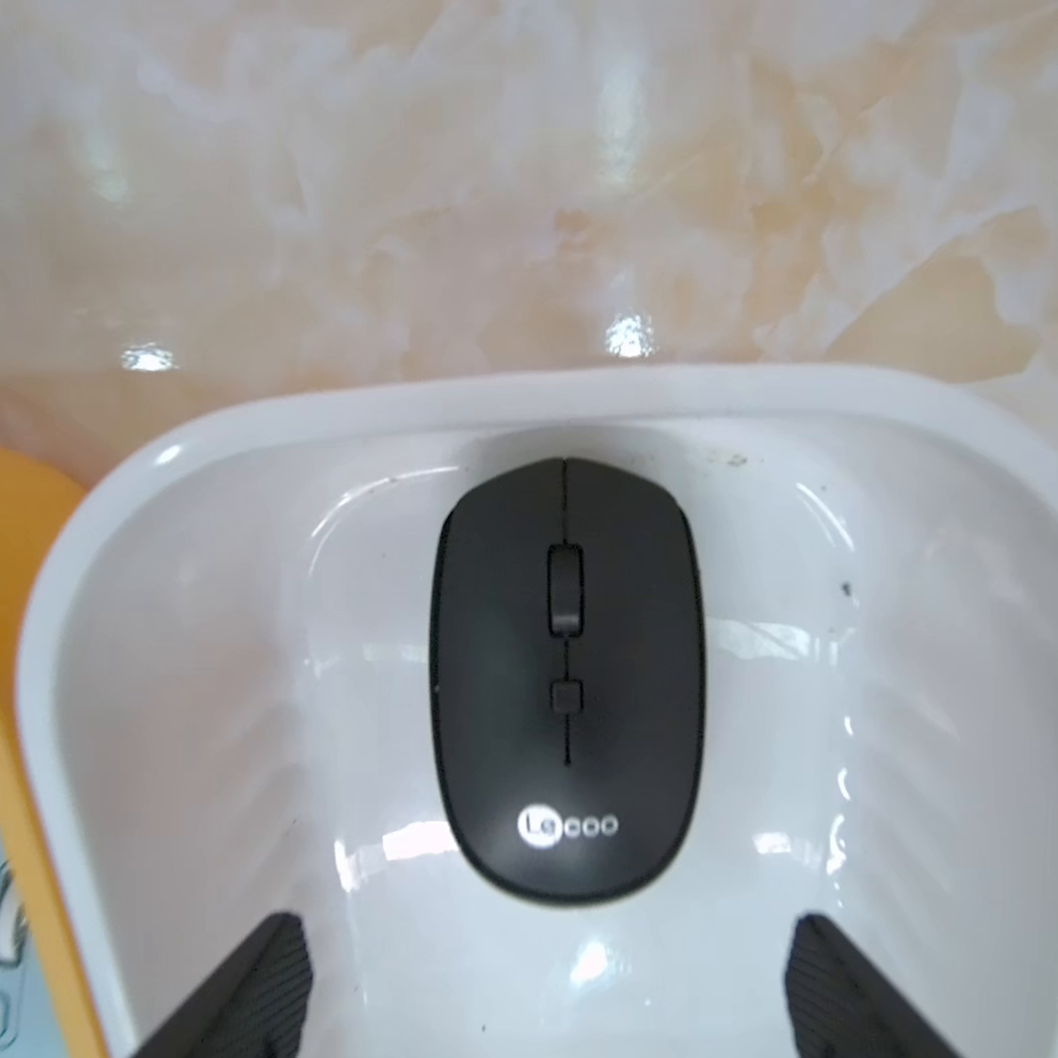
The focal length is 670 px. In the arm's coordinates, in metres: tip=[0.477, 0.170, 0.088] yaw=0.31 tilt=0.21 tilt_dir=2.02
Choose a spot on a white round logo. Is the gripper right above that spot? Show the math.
White round logo: at (541, 826)
Where the gripper would land: (559, 793)
Error right in the picture ≈ -0.004 m
Error up in the picture ≈ -0.007 m
Picture right, in the arm's axes = (cos(yaw), sin(yaw)) = (cos(0.31), sin(0.31)) = (0.952, 0.305)
Picture up, in the arm's axes = (-sin(yaw), cos(yaw)) = (-0.305, 0.952)
Move = error right × picture right + error up × picture up = -0.004 × (0.952, 0.305) + (-0.007) × (-0.305, 0.952) = (-0.002, -0.008) m
Goal = tip + move = (0.477, 0.170) + (-0.002, -0.008) = (0.475, 0.162) m
Length of the move = √((-0.002)² + (-0.008)²) = 0.008 m
Lined up (within 0.02 m)? 0.008 < 0.02, so yes
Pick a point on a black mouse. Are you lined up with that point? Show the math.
Black mouse: at (567, 609)
Where the gripper would land: (559, 793)
Error right in the picture ≈ 0.001 m
Error up in the picture ≈ 0.035 m
Picture right, in the arm's axes = (cos(yaw), sin(yaw)) = (cos(0.31), sin(0.31)) = (0.952, 0.305)
Picture up, in the arm's axes = (-sin(yaw), cos(yaw)) = (-0.305, 0.952)
Move = error right × picture right + error up × picture up = 0.001 × (0.952, 0.305) + 0.035 × (-0.305, 0.952) = (-0.010, 0.034) m
Goal = tip + move = (0.477, 0.170) + (-0.010, 0.034) = (0.467, 0.204) m
Length of the move = √((-0.010)² + 0.034²) = 0.035 m
Lined up (within 0.02 m)? 0.035 ≥ 0.02, so no
